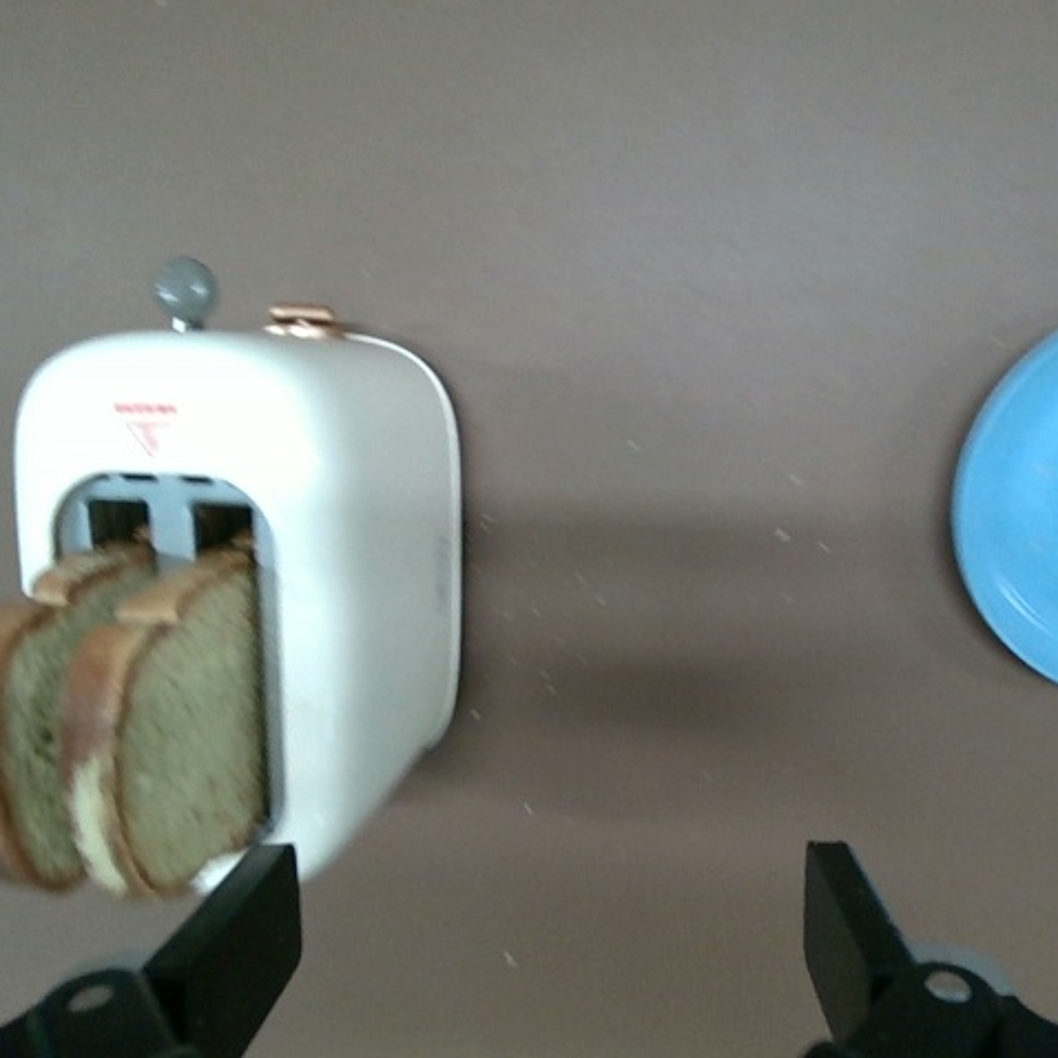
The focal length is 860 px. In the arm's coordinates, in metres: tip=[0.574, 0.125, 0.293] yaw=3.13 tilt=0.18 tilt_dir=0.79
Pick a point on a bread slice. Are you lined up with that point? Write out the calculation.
Bread slice: pixel (5, 698)
Going straight down, the gripper lands at: (658, 531)
Gap right in the image ≈ -0.182 m
Gap up in the image ≈ -0.003 m
Image right, in the arm's axes = (cos(yaw), sin(yaw)) = (cos(3.13), sin(3.13)) = (-1.000, 0.012)
Image up, in the arm's axes = (-sin(yaw), cos(yaw)) = (-0.012, -1.000)
Move = gap right × image right + gap up × image up = -0.182 × (-1.000, 0.012) + (-0.003) × (-0.012, -1.000) = (0.182, 0.001) m
New position = tip + move = (0.574, 0.125) + (0.182, 0.001) = (0.756, 0.126) m
Distance to move = √(0.182² + 0.001²) = 0.182 m
Lined up (within 0.02 m)? 0.182 ≥ 0.02, so no
